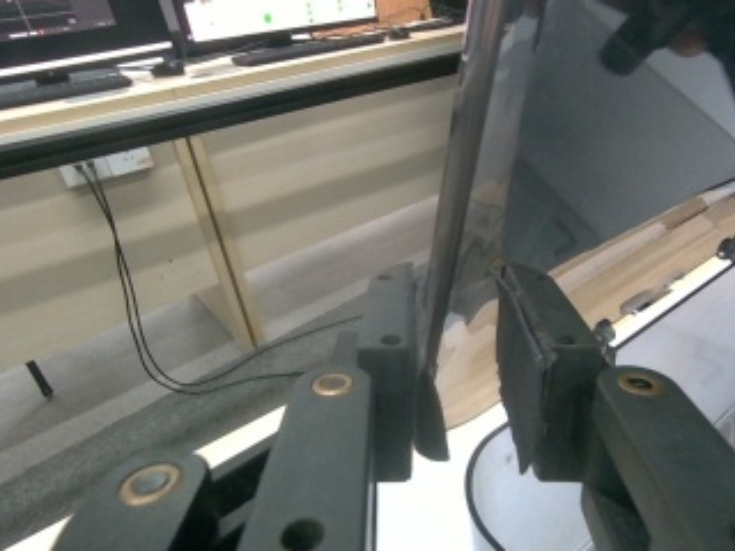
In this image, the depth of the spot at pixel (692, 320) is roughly 17.6 cm.
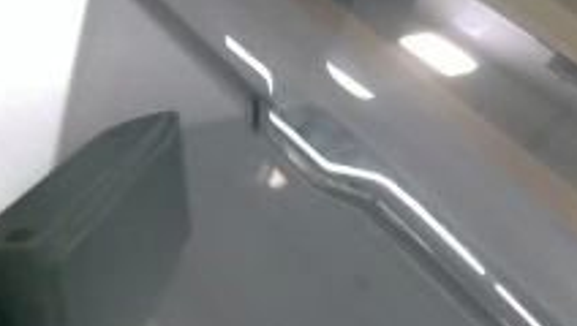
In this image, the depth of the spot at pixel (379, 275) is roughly 13.5 cm.
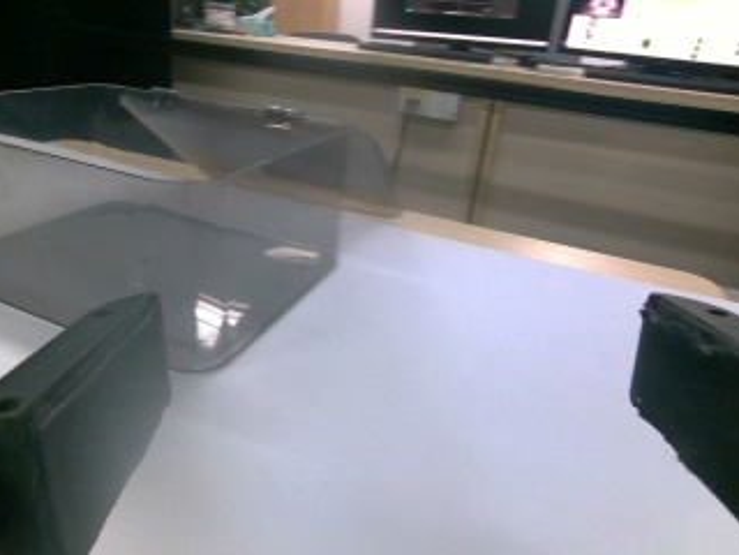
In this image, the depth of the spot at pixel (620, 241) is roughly 146.6 cm.
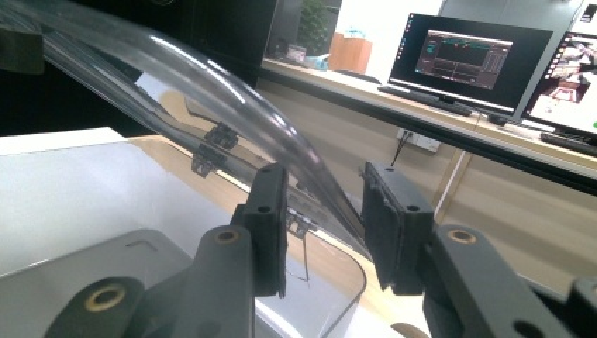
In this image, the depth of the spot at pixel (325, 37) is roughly 391.9 cm.
